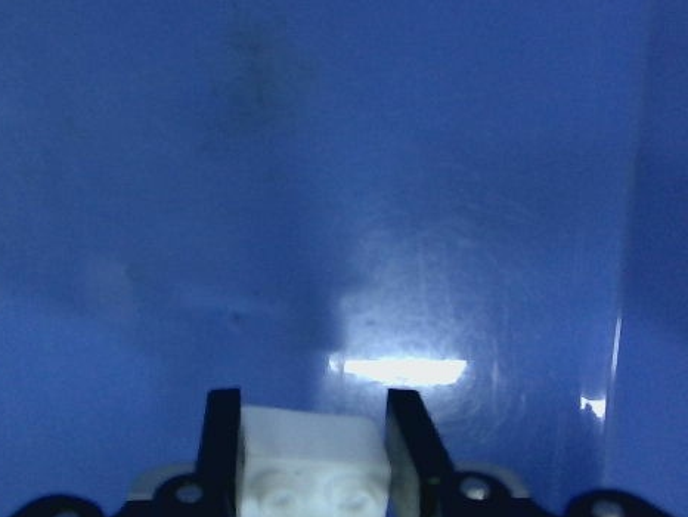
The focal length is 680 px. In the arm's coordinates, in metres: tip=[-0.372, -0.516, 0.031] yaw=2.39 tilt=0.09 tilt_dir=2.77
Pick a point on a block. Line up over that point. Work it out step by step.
Block: at (313, 473)
Going straight down, the gripper lands at: (319, 425)
Offset right in the picture ≈ -0.004 m
Offset up in the picture ≈ -0.001 m
Picture right, in the arm's axes = (cos(yaw), sin(yaw)) = (cos(2.39), sin(2.39)) = (-0.731, 0.683)
Picture up, in the arm's axes = (-sin(yaw), cos(yaw)) = (-0.683, -0.731)
Move = offset right × picture right + offset up × picture up = -0.004 × (-0.731, 0.683) + (-0.001) × (-0.683, -0.731) = (0.004, -0.002) m
New position = tip + move = (-0.372, -0.516) + (0.004, -0.002) = (-0.368, -0.518) m
Distance to move = √(0.004² + (-0.002)²) = 0.004 m
Lined up before moving (within 0.02 m)? 0.004 < 0.02, so yes
